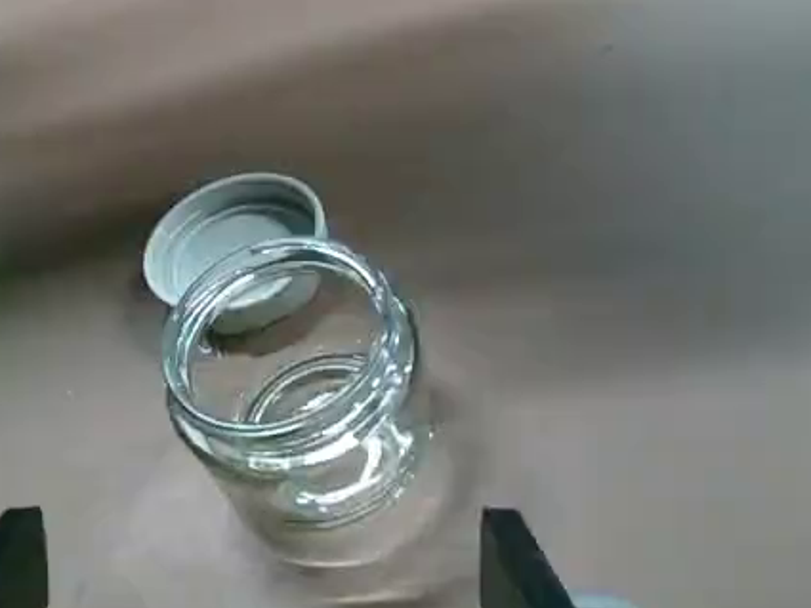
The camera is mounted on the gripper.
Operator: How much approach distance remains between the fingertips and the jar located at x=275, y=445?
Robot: 6.6cm
